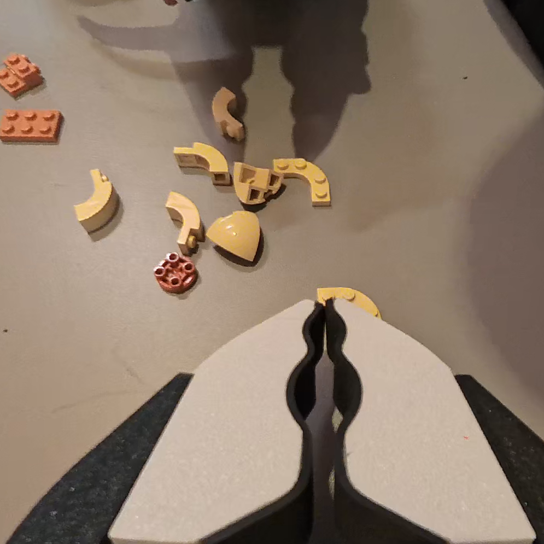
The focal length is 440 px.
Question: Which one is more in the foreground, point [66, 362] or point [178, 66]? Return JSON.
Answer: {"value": "point [66, 362]"}

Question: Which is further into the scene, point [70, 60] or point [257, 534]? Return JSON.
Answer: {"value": "point [70, 60]"}

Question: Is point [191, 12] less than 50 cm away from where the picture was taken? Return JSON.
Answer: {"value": true}

